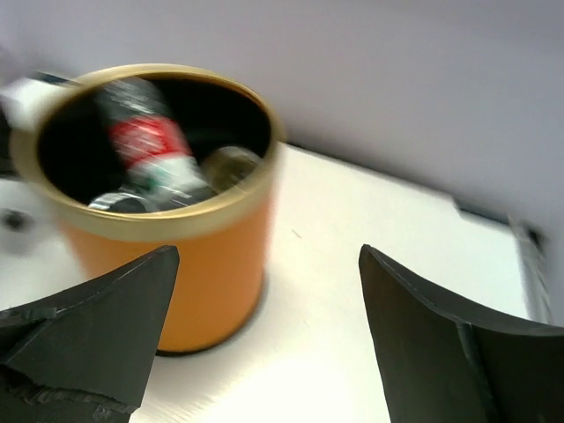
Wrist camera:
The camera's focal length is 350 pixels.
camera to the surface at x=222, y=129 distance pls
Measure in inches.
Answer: The depth is 16.3 inches.
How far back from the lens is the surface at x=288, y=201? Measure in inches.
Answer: Around 24.9 inches.
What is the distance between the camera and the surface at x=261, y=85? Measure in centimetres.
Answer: That's 69.3 centimetres.
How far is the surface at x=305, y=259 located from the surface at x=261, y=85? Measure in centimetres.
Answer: Close to 36.8 centimetres.
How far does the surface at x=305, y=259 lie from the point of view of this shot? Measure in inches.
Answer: Estimated at 21.8 inches.
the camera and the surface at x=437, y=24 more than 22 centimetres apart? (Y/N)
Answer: Y
